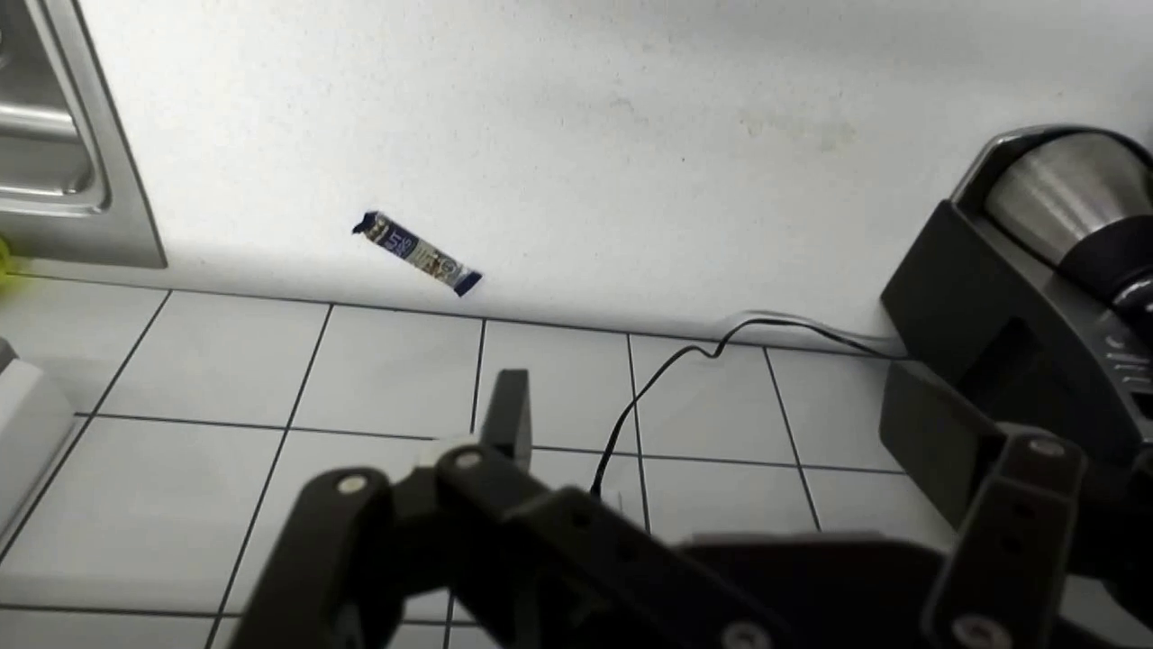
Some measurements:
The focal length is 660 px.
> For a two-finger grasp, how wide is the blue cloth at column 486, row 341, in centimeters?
Blue cloth not found
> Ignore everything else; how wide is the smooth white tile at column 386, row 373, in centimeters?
19.8
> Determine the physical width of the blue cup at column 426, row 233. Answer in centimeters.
Not found
